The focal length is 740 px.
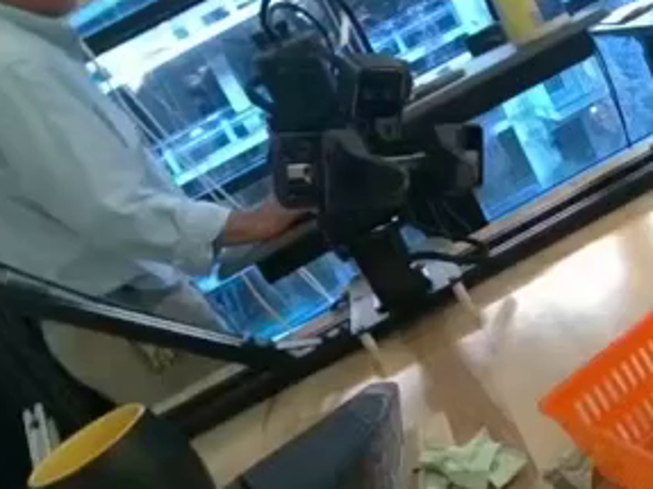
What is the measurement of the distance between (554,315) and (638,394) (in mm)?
222

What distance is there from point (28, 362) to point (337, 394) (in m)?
0.290

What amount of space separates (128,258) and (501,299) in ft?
1.727

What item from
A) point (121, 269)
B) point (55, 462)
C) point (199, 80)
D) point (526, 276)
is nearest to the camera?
point (55, 462)

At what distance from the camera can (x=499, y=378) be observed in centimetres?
54.4

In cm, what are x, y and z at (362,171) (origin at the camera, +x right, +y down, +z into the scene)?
(2.9, -5.3, 55.5)

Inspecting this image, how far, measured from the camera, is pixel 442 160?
592 millimetres

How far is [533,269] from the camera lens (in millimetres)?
712

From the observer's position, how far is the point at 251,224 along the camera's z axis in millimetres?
1019

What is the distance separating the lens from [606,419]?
0.369 metres

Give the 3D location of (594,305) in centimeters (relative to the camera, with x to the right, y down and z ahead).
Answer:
(21.4, 4.9, 56.4)

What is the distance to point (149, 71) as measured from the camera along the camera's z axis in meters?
2.748

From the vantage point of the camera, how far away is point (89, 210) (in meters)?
0.976

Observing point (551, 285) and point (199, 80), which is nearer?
point (551, 285)

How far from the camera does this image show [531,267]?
2.371ft

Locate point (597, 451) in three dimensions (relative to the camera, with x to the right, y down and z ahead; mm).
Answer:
(132, 102, 342)

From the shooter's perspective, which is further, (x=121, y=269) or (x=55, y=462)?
(x=121, y=269)

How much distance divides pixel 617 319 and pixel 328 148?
9.79 inches

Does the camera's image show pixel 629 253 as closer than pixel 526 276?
Yes

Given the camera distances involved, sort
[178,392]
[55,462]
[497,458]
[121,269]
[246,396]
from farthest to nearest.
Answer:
1. [121,269]
2. [178,392]
3. [246,396]
4. [55,462]
5. [497,458]

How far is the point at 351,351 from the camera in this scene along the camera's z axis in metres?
0.777

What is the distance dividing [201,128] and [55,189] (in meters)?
1.845

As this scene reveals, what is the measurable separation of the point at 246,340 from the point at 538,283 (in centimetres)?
30.5
